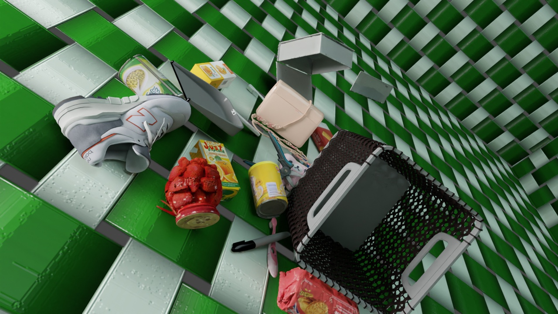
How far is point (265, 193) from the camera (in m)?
0.791
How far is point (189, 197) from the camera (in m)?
0.620
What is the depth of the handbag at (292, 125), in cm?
100.5
